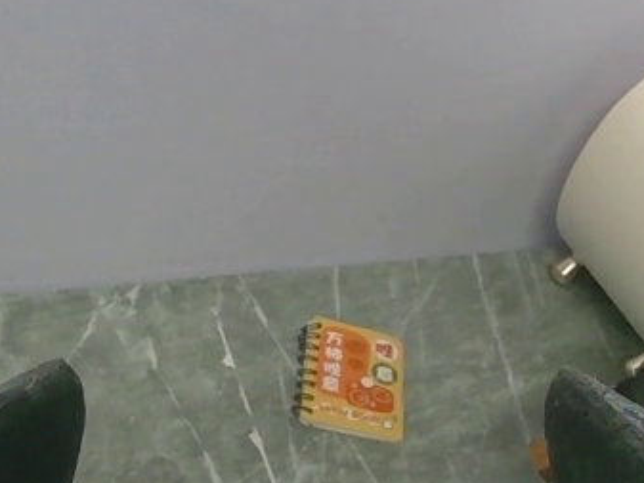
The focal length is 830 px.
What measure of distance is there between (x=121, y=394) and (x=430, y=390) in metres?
0.24

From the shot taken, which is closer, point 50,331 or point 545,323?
point 50,331

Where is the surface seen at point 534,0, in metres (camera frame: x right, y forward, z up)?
(0.160, 0.623, 0.180)

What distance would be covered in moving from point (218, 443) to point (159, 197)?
19.0 centimetres

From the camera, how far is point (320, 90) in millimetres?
613

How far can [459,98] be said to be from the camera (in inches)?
26.12

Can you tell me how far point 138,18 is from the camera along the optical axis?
20.75 inches

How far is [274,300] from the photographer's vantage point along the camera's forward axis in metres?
0.70

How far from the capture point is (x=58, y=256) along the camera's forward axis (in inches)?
24.93

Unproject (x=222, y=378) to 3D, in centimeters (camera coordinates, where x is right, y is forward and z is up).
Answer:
(-7.5, 62.3, -10.5)

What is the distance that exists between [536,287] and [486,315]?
75mm

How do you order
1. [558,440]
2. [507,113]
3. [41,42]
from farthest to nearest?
[507,113] > [41,42] > [558,440]

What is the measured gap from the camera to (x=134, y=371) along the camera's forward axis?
611 millimetres

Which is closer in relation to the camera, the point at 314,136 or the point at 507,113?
the point at 314,136

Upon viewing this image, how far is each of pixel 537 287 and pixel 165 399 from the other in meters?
0.38

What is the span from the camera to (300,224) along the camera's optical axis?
27.52 inches

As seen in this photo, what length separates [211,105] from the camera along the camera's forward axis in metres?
0.59

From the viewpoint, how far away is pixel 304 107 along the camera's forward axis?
618 millimetres

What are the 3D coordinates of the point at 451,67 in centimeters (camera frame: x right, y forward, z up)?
(10.1, 64.0, 13.3)

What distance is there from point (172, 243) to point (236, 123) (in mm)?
119

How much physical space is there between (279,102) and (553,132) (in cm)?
26.5

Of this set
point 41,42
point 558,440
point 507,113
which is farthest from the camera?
point 507,113

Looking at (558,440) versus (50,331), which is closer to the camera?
(558,440)
